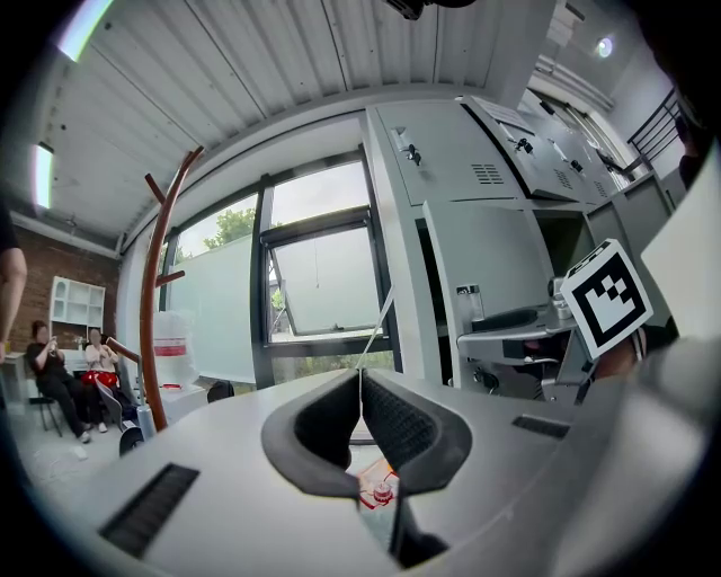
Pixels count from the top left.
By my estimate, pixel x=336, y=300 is 1.22m from the camera.
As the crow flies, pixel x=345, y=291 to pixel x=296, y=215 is 0.80m.
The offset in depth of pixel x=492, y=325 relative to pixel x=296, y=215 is -1.17m.
